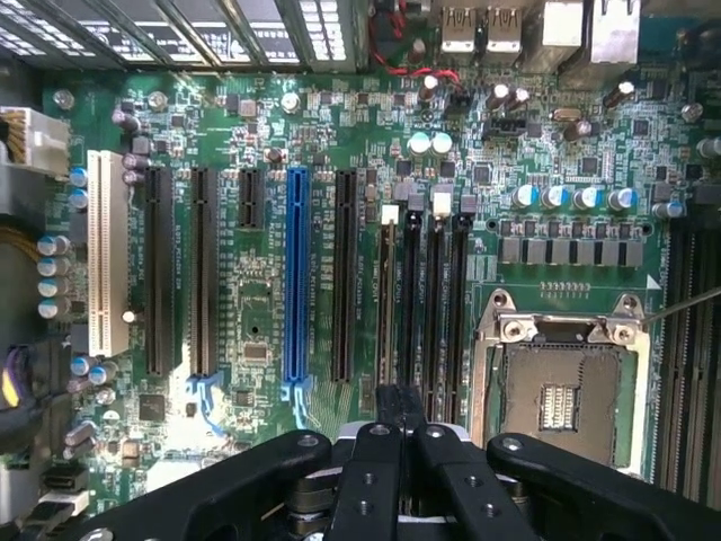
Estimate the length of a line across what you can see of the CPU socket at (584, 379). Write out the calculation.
Physical size ≈ 7.6 cm
Edges: (474, 370), (646, 385)
Size in pixels = √((646 − 474)² + (385 − 370)²) = 173 px
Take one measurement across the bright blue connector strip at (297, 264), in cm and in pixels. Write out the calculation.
Physical size ≈ 8.9 cm
Edges: (295, 383), (299, 167)
Size in pixels = √((299 − 295)² + (383 − 167)²) = 216 px
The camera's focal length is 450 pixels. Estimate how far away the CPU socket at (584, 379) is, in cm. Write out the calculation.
Distance = focal length × physical size ÷ size in pixels = 450 × 7.6 ÷ 173 = 19.8 cm
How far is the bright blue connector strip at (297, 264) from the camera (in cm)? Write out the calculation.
Distance = focal length × physical size ÷ size in pixels = 450 × 8.9 ÷ 216 = 18.5 cm
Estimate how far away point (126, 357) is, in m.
0.197
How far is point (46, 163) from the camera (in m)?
0.179
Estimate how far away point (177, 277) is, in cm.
19.3
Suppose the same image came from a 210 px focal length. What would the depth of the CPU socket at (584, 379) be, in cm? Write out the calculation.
Distance = focal length × physical size ÷ size in pixels = 210 × 7.6 ÷ 173 = 9.2 cm
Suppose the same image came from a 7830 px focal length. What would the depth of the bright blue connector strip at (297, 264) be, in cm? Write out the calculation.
Distance = focal length × physical size ÷ size in pixels = 7830 × 8.9 ÷ 216 = 322.6 cm
